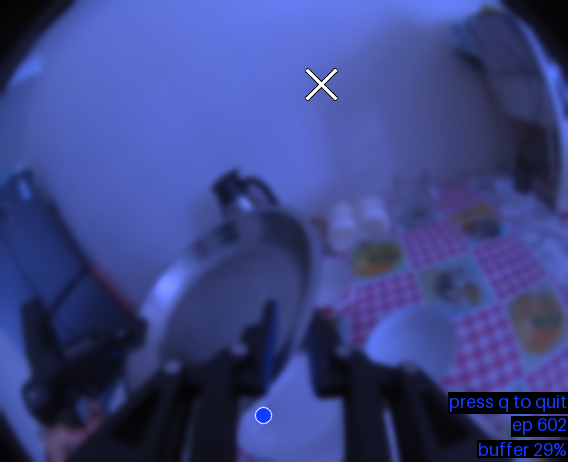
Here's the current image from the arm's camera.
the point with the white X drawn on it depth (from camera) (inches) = 17
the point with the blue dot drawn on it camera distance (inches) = 10
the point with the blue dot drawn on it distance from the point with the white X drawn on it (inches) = 27
